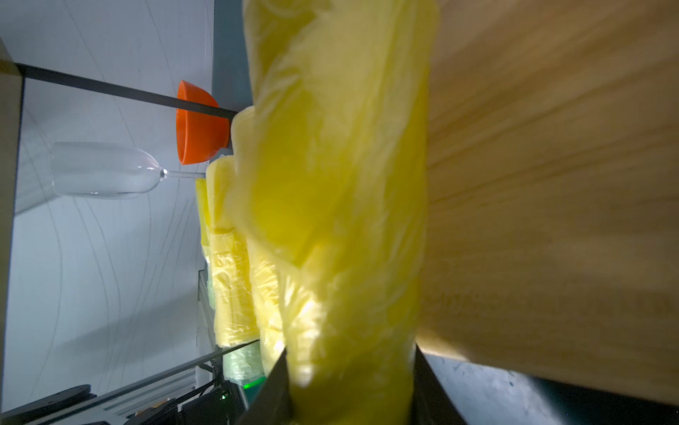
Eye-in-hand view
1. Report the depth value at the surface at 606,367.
6.9 centimeters
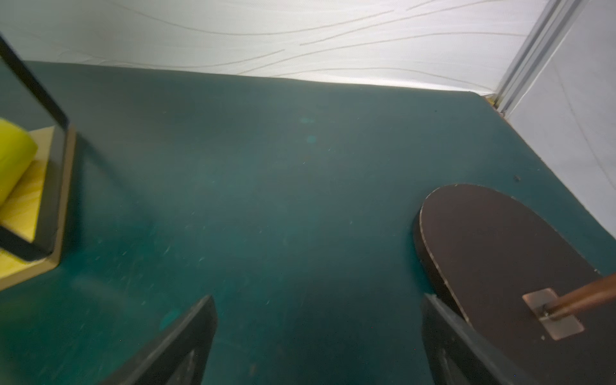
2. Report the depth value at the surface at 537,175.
27.8 centimeters
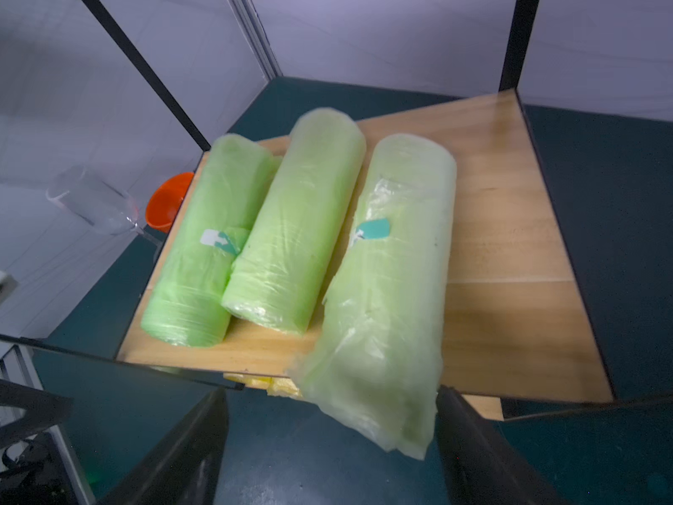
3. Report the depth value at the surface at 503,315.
14.8 centimeters
